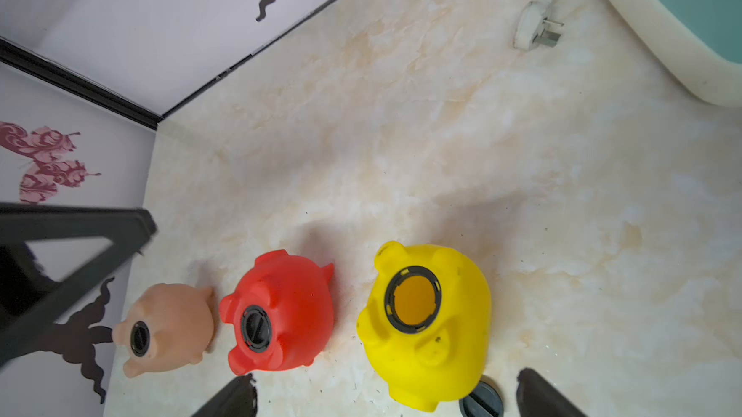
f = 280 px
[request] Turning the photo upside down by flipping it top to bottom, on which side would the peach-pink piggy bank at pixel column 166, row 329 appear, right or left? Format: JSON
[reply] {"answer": "left"}
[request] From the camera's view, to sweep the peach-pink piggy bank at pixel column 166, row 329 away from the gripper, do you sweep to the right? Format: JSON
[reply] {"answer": "no"}
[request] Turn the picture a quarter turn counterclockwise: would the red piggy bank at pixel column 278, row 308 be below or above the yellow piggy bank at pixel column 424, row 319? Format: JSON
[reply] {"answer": "below"}
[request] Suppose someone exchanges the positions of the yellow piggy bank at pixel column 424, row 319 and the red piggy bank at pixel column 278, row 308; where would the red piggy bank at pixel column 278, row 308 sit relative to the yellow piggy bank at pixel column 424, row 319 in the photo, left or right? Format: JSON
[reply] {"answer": "right"}
